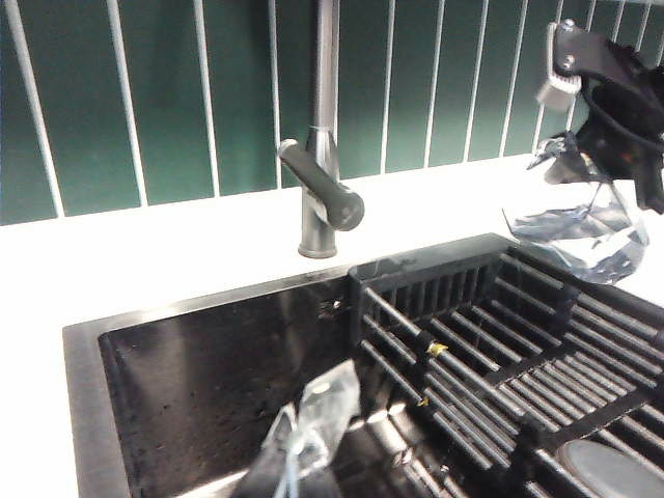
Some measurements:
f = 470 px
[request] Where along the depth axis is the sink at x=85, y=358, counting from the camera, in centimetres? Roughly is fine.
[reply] About 35 cm.
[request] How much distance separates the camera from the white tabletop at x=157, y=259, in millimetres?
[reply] About 513 mm.
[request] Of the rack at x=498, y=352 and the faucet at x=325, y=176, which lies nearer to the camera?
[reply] The faucet.
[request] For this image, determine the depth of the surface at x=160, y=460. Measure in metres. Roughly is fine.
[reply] About 0.45 m.
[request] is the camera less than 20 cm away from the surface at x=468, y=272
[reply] Nope.
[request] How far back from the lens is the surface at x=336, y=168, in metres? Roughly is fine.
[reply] About 0.50 m.
